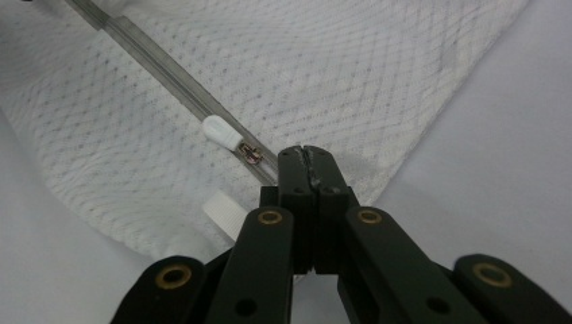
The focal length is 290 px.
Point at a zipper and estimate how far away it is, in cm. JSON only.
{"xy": [252, 153], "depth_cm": 11.2}
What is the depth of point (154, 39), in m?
0.16
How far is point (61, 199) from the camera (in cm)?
13.2
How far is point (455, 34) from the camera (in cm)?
13.8
